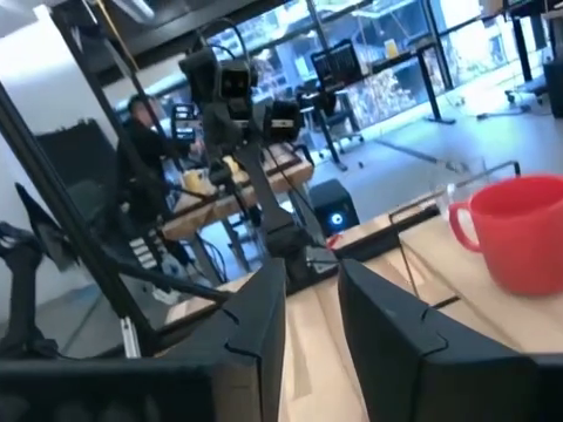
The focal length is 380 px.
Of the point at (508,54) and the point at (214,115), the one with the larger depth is the point at (508,54).
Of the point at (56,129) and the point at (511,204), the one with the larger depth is the point at (56,129).
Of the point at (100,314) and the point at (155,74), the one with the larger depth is the point at (155,74).
